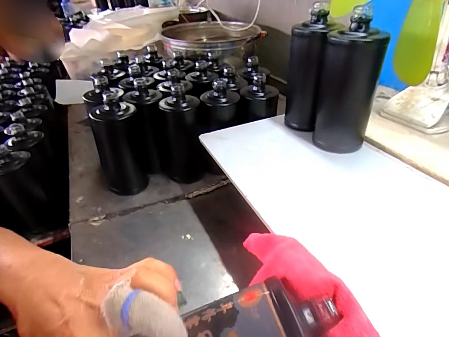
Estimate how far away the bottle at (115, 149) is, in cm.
54.4
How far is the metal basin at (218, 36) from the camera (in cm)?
90.9
